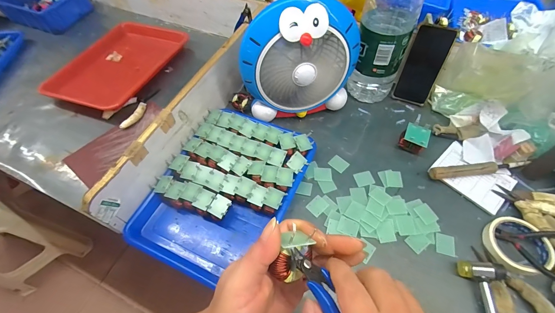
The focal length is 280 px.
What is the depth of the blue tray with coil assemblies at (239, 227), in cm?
52.1
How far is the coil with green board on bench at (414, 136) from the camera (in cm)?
56.4
